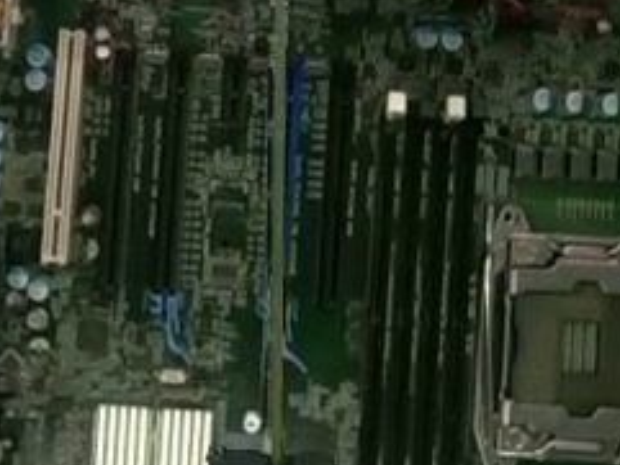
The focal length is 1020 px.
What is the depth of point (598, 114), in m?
0.39
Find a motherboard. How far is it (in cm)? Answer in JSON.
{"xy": [492, 229], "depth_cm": 38.2}
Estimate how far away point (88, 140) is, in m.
0.38
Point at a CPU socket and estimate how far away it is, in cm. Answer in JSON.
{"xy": [582, 312], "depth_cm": 37.8}
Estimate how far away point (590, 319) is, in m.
0.38
